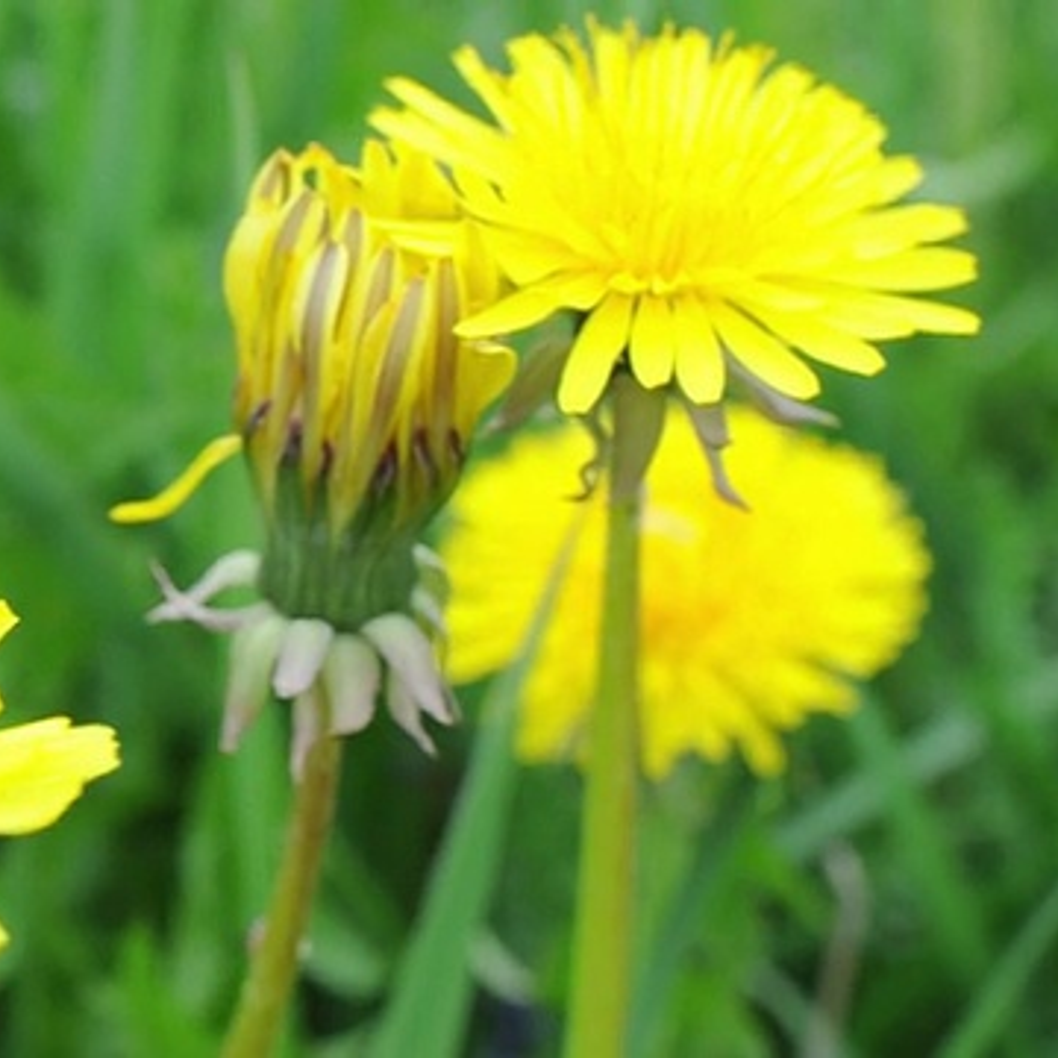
the yellow dandelion flower at (342, 433) vs the point at (174, 304) farther ... the point at (174, 304)
the point at (524, 386) range from camera ... 244 mm
the point at (277, 589) distance from viewpoint ... 249 mm
camera depth of the point at (938, 362) ... 412 mm
the yellow dandelion flower at (342, 433) ↔ the point at (277, 589) distance ... 10 mm
